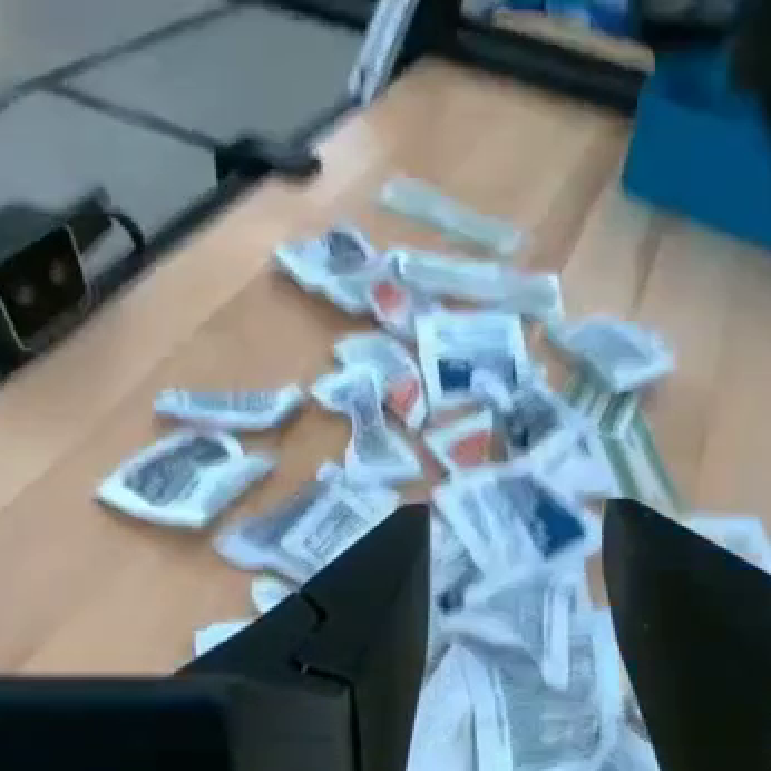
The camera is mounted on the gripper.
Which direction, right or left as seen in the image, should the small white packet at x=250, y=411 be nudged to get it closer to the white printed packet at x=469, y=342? Right.
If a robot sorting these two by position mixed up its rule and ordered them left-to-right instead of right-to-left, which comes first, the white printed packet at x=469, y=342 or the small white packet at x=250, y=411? The small white packet.
